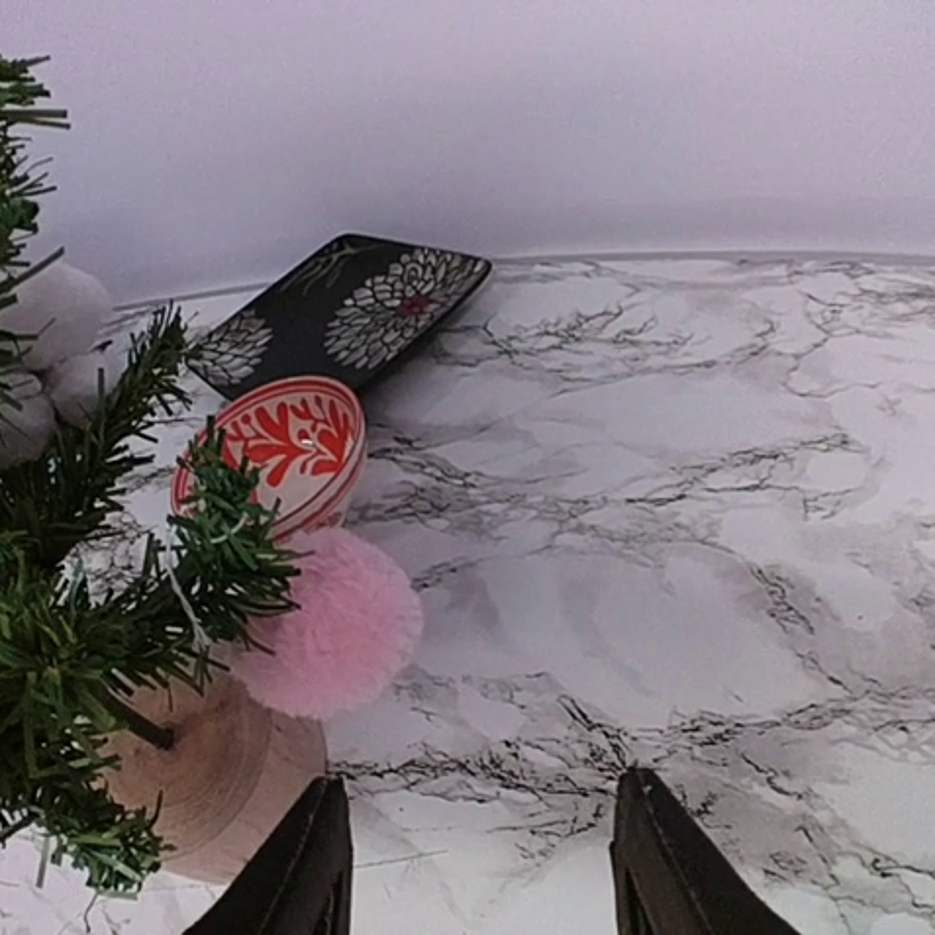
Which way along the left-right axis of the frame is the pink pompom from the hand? left
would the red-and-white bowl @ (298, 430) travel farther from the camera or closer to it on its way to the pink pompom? closer
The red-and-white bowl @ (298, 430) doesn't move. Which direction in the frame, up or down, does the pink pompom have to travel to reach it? up
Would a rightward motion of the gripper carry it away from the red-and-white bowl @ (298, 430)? Yes
